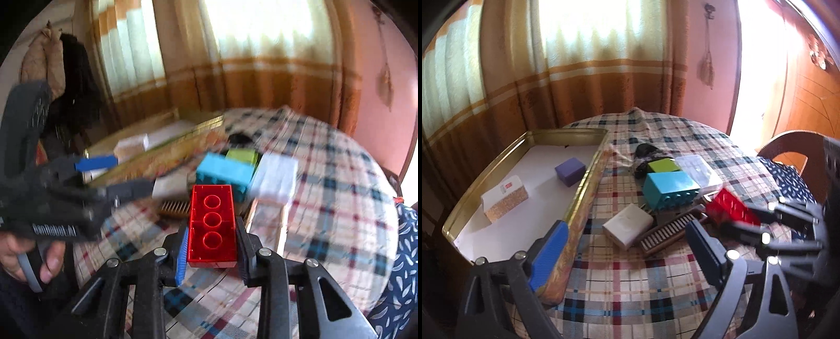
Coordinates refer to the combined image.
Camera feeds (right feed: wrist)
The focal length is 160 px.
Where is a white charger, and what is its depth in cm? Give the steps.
Pixel: (628, 229)
Edges: (612, 240), (643, 209)
Size in pixels = √((643 − 612)² + (240 − 209)²) = 44 px
Actual size ≈ 4.9 cm
Depth = focal length × actual size / size in pixels = 160 × 4.9 / 44 = 17.8 cm
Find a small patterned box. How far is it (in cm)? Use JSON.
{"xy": [504, 198], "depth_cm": 17.7}
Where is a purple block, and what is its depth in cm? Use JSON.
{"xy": [570, 171], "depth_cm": 22.5}
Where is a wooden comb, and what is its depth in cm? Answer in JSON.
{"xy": [668, 235], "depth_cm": 16.4}
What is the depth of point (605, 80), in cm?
60.6
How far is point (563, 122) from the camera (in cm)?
67.0
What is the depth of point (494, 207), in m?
0.166
